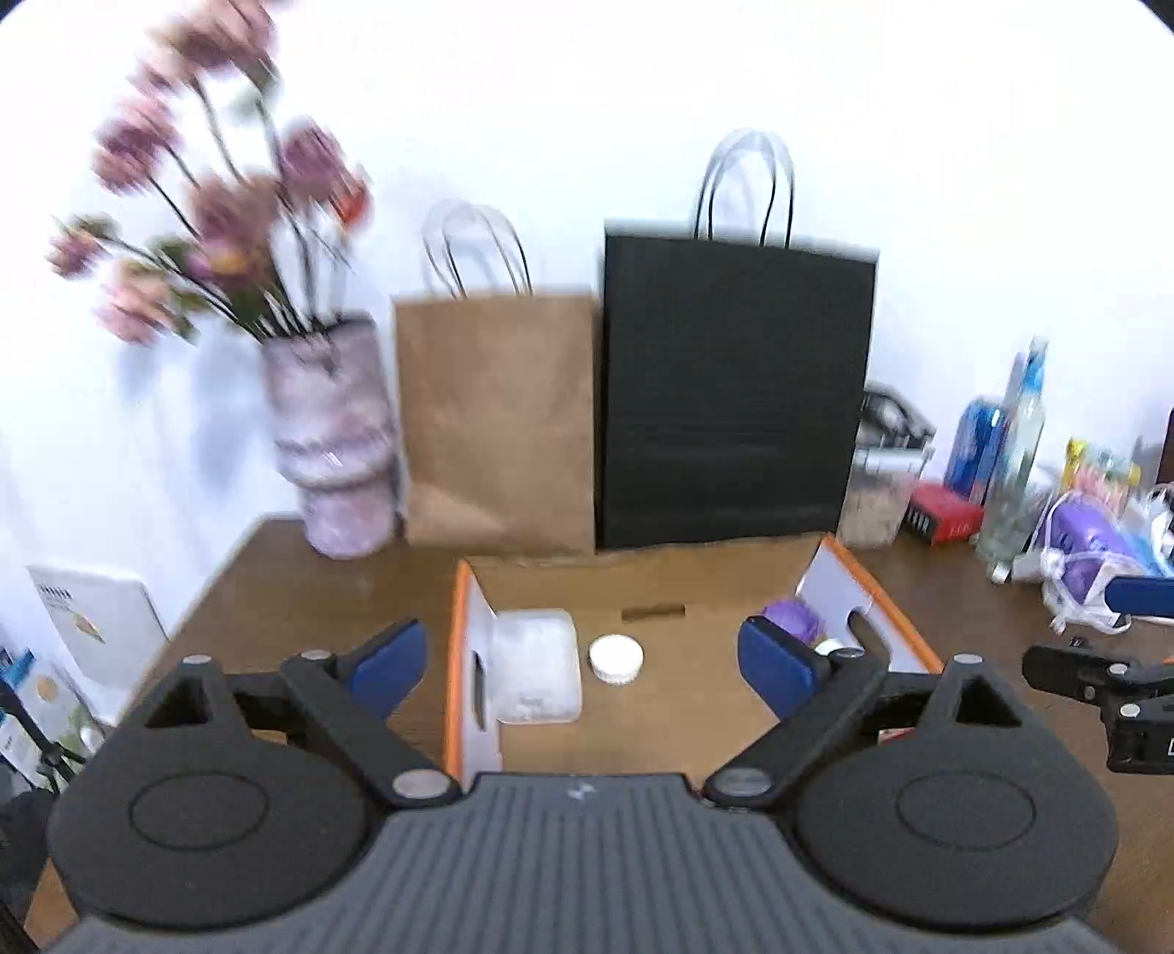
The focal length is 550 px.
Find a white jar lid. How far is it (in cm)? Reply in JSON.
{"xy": [617, 657], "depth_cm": 41.1}
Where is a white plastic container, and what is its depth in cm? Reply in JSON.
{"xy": [536, 687], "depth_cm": 36.6}
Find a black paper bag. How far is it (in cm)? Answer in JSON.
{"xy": [735, 352], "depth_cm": 46.4}
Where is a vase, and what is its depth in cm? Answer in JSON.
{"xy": [323, 382], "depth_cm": 45.3}
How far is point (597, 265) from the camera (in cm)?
52.3
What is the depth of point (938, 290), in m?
0.532
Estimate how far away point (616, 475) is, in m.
0.516
